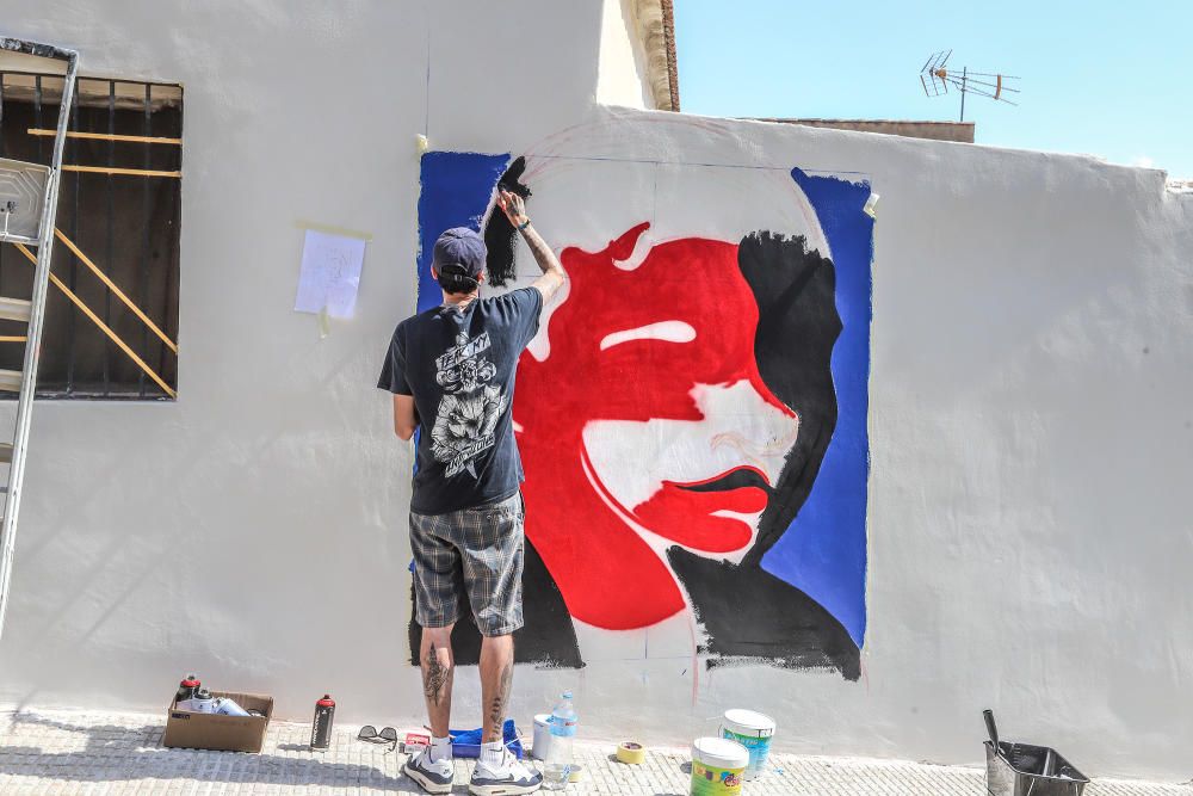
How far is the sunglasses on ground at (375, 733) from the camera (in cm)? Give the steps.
Endpoints: (356, 735), (398, 738)
Real span ≈ 15.3 cm
Apparent span = √((398 − 356)² + (738 − 735)²) = 42 px
Focal length ≈ 980 px
Distance from the camera = focal length × real span ÷ apparent span = 980 × 15.3 ÷ 42 = 357.0 cm
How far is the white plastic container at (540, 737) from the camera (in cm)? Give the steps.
Endpoints: (542, 713), (539, 760)
Real span ≈ 17.1 cm
Apparent span = √((542 − 539)² + (760 − 713)²) = 47 px
Distance from the camera = focal length × real span ÷ apparent span = 980 × 17.1 ÷ 47 = 356.6 cm
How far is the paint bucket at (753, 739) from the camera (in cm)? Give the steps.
Endpoints: (747, 709), (747, 779)
Real span ≈ 26.6 cm
Apparent span = 779 − 709 = 70 px
Distance from the camera = focal length × real span ÷ apparent span = 980 × 26.6 ÷ 70 = 372.4 cm
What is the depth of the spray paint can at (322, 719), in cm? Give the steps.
Endpoints: (326, 694), (319, 750)
Real span ≈ 20.0 cm
Apparent span = √((326 − 319)² + (750 − 694)²) = 56 px
Distance from the camera = focal length × real span ÷ apparent span = 980 × 20.0 ÷ 56 = 350.0 cm
